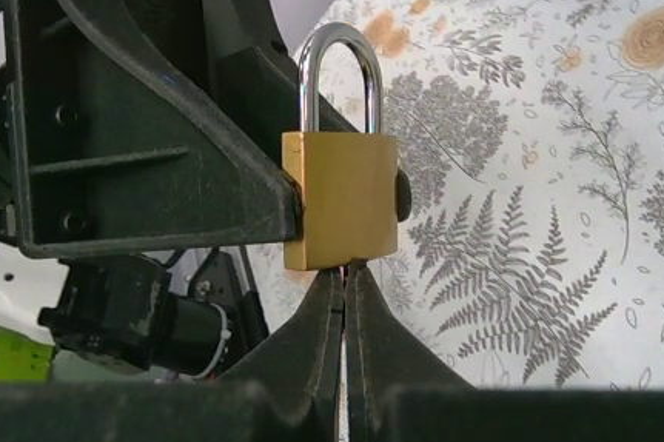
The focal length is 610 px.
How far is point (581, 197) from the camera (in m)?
0.325
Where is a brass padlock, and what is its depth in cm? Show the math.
Pixel: (342, 171)
Edges: (339, 23), (339, 265)
Size in pixels = 265 - 23 = 242 px
True size ≈ 5.7 cm
Depth = focal length · true size / size in pixels = 610 · 5.7 / 242 = 14.4 cm
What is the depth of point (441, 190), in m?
0.408
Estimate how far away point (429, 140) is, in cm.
43.9
